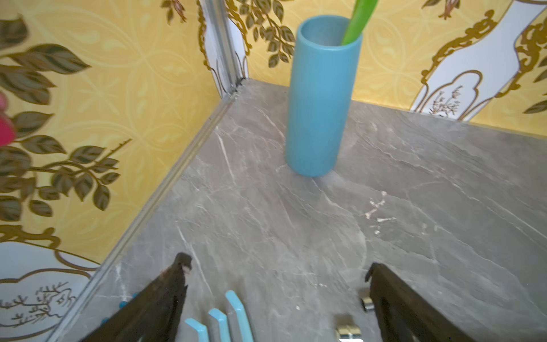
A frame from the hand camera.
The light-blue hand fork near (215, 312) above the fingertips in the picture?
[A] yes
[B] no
[B]
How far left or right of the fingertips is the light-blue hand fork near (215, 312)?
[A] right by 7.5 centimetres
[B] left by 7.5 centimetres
[B]
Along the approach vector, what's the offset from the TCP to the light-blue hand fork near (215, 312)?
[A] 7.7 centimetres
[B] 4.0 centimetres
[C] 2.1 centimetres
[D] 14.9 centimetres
[A]
